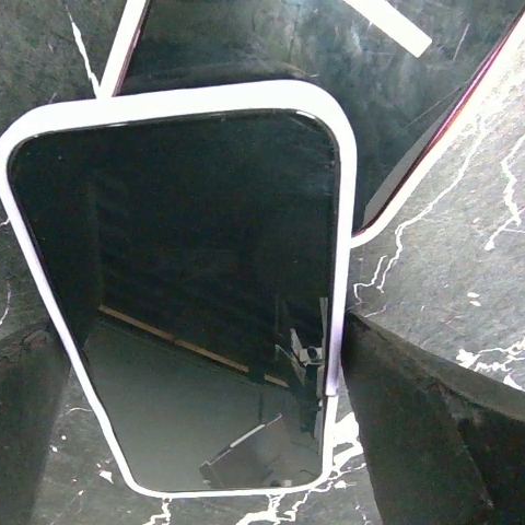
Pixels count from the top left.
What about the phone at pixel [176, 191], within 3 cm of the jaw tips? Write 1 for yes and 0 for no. 0
